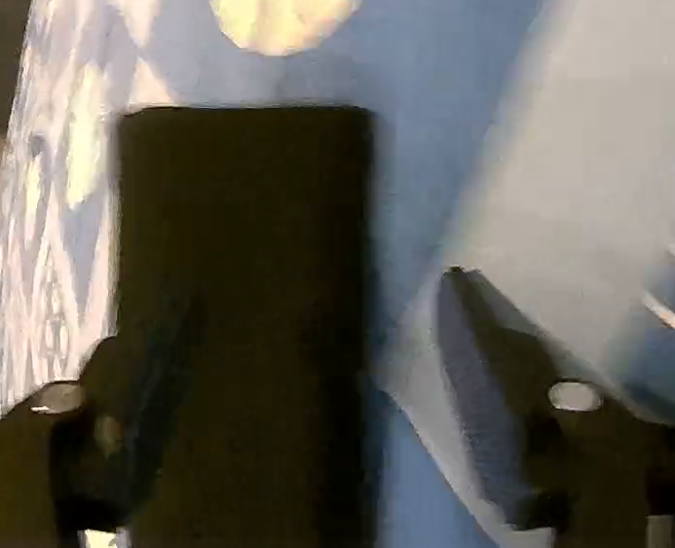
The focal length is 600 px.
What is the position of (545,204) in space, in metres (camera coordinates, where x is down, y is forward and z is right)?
(-0.009, 0.078, 0.028)

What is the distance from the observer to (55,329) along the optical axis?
423mm

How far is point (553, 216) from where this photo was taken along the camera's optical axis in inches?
3.02

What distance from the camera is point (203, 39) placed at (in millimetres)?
184

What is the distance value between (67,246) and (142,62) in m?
0.190

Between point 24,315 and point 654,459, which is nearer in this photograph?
point 654,459

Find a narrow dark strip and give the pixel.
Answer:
[245, 282]

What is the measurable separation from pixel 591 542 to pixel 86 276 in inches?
12.50

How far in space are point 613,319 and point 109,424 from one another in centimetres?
7.1

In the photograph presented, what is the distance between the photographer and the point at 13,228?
33.07 inches

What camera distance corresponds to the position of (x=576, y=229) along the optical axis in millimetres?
74

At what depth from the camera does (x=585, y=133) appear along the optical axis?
0.236ft

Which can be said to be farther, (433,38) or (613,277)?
(433,38)

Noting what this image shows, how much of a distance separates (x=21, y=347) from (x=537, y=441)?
72.4 centimetres

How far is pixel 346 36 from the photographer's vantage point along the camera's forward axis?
0.116 m

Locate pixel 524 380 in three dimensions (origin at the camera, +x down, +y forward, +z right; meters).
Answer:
(0.016, 0.083, 0.027)

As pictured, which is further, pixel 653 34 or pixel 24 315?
pixel 24 315

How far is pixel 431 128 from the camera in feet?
0.318
